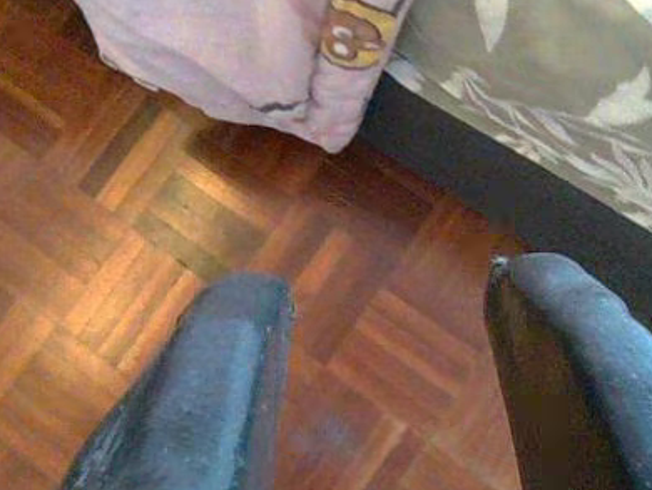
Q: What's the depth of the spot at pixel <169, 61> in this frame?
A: 522 millimetres
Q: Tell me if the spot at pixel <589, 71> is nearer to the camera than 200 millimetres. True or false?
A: false
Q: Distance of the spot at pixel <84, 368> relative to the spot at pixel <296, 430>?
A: 237 millimetres
